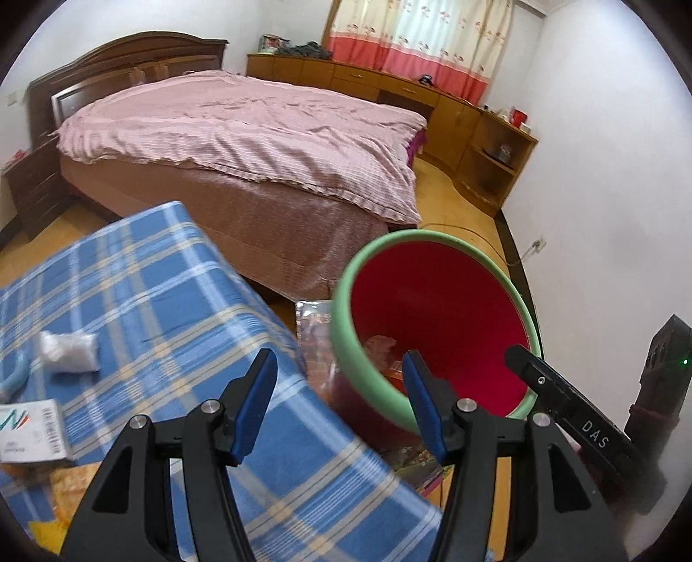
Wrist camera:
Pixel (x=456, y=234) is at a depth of 157.8 centimetres.
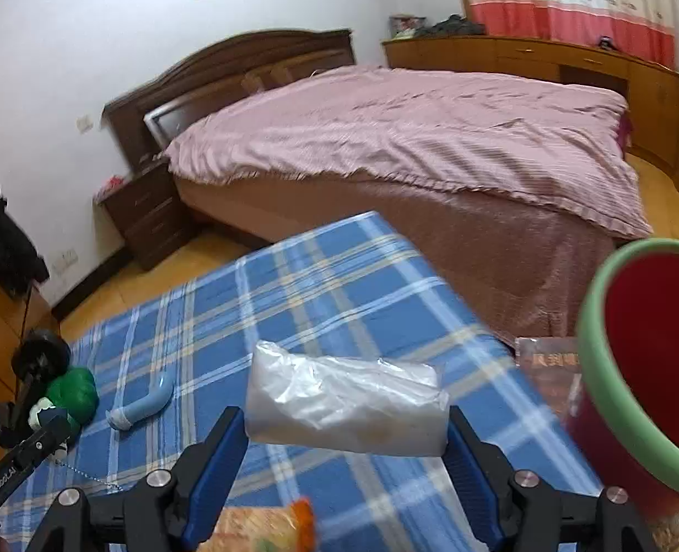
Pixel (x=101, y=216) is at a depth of 167.5 centimetres.
